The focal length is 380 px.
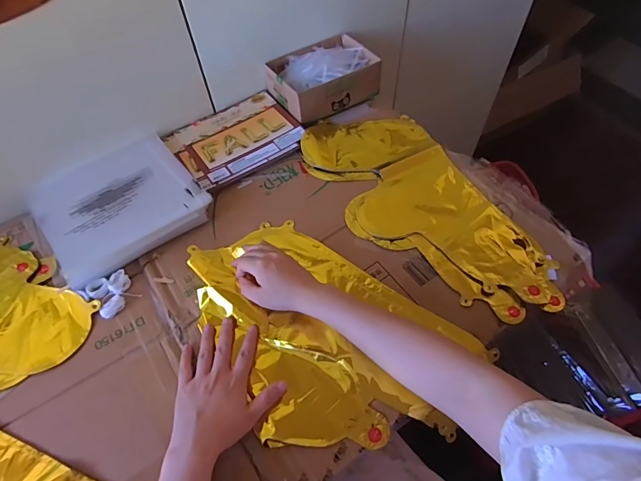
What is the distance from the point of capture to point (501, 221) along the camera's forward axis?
586mm

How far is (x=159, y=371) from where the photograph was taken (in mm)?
468

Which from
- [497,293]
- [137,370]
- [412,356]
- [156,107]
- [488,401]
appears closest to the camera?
[488,401]

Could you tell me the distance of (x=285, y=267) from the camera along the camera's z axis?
19.12 inches

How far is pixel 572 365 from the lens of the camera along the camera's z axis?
74.6 centimetres

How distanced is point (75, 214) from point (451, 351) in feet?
1.856

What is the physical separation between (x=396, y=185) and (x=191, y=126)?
15.39 inches

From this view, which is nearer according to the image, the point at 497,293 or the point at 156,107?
the point at 497,293

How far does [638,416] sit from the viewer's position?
2.368 ft

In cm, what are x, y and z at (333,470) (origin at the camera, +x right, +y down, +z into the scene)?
(1.4, 24.7, 41.3)

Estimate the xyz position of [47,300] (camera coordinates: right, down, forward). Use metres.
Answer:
(-0.368, 0.081, 0.518)

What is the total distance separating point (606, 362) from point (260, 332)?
695 millimetres

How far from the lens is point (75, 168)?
622 mm

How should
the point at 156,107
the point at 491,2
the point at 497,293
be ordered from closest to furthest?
the point at 497,293, the point at 156,107, the point at 491,2

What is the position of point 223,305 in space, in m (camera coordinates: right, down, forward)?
(-0.126, 0.085, 0.503)

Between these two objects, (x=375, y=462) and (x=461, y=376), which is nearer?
(x=461, y=376)

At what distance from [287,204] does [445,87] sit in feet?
3.103

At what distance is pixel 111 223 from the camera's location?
57.7 cm

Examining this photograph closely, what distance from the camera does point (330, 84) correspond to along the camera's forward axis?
0.687 meters

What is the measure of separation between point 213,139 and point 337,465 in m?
0.545

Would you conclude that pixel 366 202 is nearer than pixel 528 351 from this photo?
Yes

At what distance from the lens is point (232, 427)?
0.402m

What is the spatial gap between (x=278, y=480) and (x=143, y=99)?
601 millimetres
